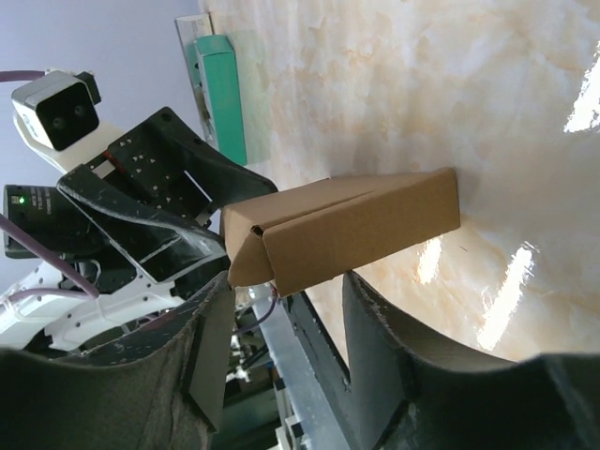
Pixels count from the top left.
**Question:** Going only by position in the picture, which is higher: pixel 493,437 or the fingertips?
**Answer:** the fingertips

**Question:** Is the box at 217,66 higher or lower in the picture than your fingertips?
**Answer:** higher

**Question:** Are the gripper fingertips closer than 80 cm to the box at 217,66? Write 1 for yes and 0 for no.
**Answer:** 1

